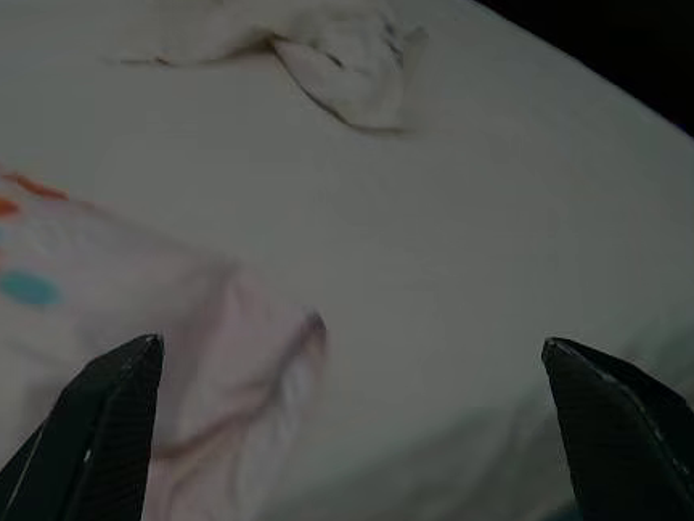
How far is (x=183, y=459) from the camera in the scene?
428mm

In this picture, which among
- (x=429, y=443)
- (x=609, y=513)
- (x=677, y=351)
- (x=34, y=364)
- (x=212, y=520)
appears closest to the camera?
(x=609, y=513)

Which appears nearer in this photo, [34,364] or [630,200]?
[34,364]

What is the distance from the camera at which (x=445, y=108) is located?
0.85 meters

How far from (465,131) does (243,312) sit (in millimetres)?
459

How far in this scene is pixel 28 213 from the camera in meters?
0.44

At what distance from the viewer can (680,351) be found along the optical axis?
0.61 m

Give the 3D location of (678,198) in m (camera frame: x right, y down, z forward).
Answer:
(0.389, -0.072, 0.804)

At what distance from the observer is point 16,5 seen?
965 millimetres

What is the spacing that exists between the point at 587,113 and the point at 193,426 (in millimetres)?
663

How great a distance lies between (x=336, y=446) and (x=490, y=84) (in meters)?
0.59

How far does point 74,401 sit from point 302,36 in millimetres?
894

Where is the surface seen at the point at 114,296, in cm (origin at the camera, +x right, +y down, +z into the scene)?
(-14.7, 2.3, 40.4)

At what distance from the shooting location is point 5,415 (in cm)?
32.6

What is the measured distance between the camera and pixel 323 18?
91.9cm

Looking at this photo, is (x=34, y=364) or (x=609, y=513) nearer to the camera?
(x=609, y=513)

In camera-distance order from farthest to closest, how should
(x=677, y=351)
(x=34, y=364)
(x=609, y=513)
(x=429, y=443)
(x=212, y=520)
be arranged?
(x=677, y=351), (x=429, y=443), (x=212, y=520), (x=34, y=364), (x=609, y=513)

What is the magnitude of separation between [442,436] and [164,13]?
2.535 ft

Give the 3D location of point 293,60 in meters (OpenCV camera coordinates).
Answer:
(-0.075, -0.272, 0.896)

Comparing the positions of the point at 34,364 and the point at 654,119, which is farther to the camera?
the point at 654,119

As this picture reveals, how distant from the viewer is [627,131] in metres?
0.85

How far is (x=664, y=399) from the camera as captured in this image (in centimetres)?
9.1

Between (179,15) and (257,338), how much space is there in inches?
26.88
